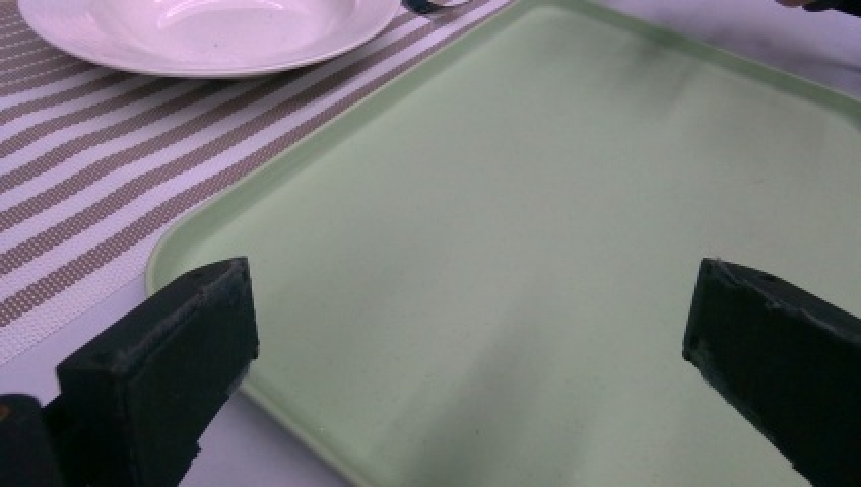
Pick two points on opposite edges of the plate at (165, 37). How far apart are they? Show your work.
Real size ~ 15.7 cm
Opposite edges: (45, 39), (368, 39)
Apparent size = 368 - 45 = 323 px
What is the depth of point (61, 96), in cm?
24.0
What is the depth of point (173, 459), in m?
0.062
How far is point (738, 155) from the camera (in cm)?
26.7
